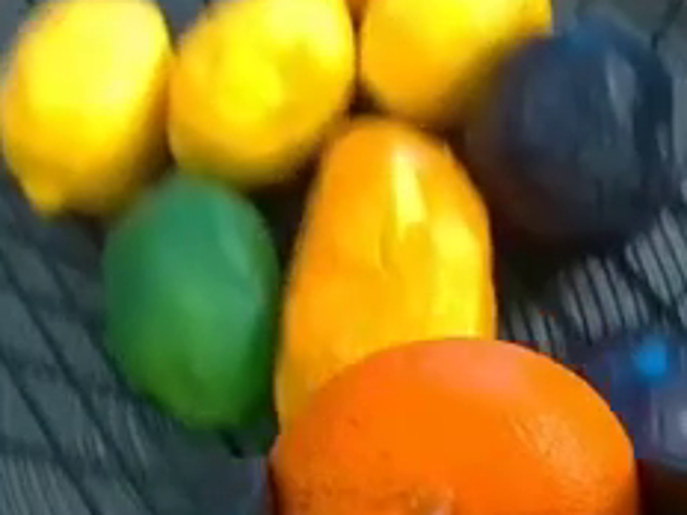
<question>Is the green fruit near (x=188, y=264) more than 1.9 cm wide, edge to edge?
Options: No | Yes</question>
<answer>Yes</answer>
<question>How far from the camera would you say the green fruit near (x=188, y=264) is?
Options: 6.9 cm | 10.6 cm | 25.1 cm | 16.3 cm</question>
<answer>25.1 cm</answer>
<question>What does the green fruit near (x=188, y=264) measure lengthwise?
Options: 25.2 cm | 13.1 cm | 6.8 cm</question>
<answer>6.8 cm</answer>
